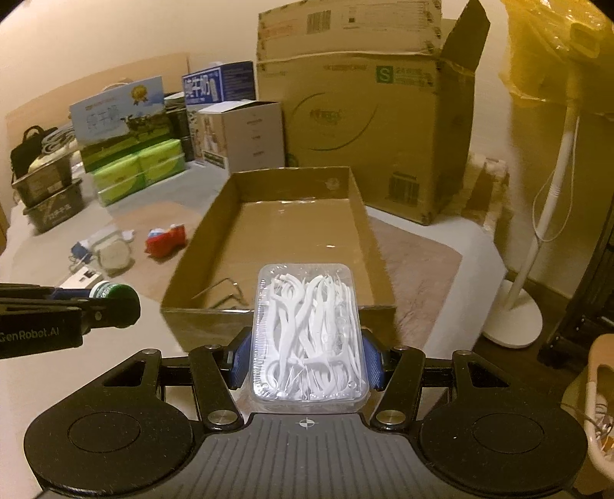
1. the camera and the point at (477, 280) less than 9 inches apart? Yes or no?
no
2. What's the z-distance of the point at (484, 313) from the camera? No need to be exact.
approx. 14 inches
3. How far is the point at (486, 137) located from the point at (455, 434)? No need to be exact.
approx. 41 inches
4. What is the range offset of the point at (212, 155) behind the point at (330, 262)? No need to be exact.
approx. 6 inches
5. How far is the point at (482, 88) away from the point at (484, 313)? No need to be exact.
approx. 31 inches
6. Depth estimate for the point at (482, 88), please. No need to be exact.
approx. 26 inches
